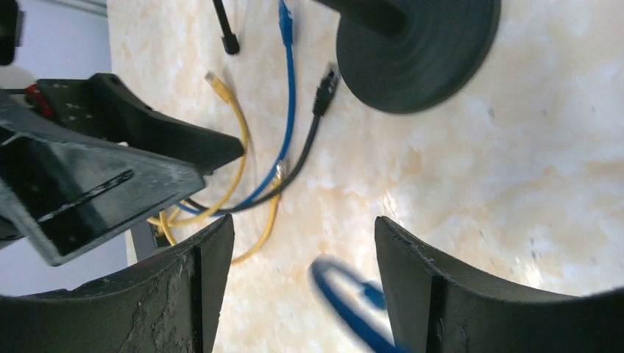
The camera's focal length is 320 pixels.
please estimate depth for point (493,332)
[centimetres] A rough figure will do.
Approximately 5 cm.
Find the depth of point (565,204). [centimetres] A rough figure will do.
Approximately 16 cm.
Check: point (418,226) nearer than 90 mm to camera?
No.
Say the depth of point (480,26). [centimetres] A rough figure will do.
Approximately 18 cm.
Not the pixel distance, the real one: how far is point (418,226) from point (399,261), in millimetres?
Approximately 119 mm.
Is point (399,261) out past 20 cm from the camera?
No.
